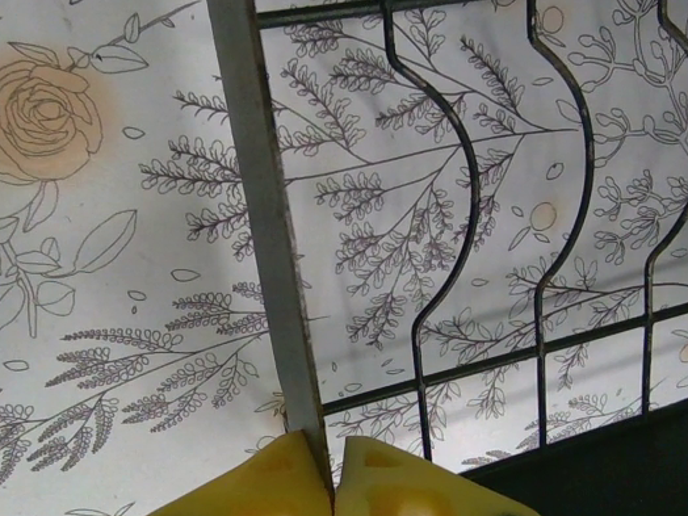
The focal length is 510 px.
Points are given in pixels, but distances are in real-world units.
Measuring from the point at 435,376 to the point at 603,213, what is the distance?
7.5cm

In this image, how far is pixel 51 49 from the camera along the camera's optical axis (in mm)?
111

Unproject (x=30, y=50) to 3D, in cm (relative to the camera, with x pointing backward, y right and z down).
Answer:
(-11.0, -6.8, -4.5)

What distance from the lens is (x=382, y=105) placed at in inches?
5.36

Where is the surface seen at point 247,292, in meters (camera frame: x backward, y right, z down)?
(-0.138, -0.026, 0.009)

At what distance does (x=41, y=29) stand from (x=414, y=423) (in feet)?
0.482

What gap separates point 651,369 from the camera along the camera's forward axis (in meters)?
0.190

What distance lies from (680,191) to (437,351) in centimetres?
9.7

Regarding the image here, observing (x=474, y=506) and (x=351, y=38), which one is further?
(x=351, y=38)

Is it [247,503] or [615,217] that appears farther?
[615,217]

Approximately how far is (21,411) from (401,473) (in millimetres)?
107

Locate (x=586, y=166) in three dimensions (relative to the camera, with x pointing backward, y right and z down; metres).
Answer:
(-0.159, 0.074, -0.028)

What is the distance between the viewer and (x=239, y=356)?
14.2cm

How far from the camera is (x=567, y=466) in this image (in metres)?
0.156

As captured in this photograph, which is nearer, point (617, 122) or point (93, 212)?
point (93, 212)

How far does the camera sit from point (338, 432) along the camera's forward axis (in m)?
0.158

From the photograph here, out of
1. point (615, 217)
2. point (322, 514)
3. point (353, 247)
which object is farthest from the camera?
point (615, 217)

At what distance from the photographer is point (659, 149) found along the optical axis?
0.543ft

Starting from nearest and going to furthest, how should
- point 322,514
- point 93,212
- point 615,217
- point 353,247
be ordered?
point 322,514 → point 93,212 → point 353,247 → point 615,217

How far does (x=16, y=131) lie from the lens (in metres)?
0.113

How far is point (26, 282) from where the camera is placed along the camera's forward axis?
12.1cm

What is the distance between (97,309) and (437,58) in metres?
0.110

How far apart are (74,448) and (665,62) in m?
0.204
